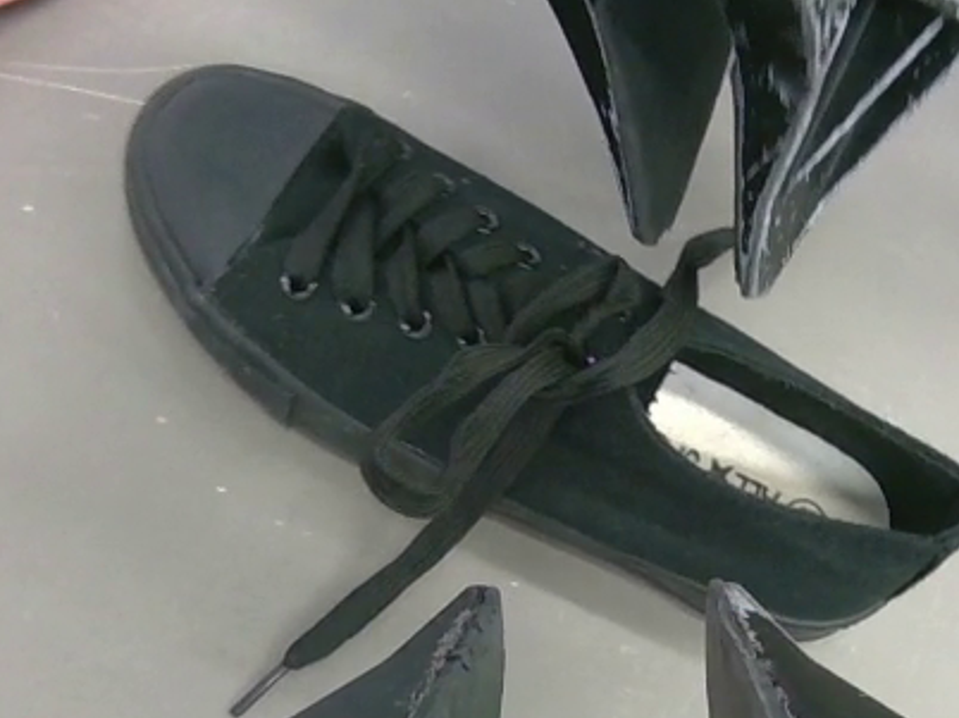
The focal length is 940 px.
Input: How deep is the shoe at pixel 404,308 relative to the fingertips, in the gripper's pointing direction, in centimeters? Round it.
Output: around 11 centimeters
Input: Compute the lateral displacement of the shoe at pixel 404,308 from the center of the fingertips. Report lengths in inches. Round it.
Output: left 2 inches
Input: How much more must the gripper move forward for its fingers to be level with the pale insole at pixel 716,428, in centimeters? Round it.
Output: around 11 centimeters
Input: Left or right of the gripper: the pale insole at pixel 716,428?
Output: right
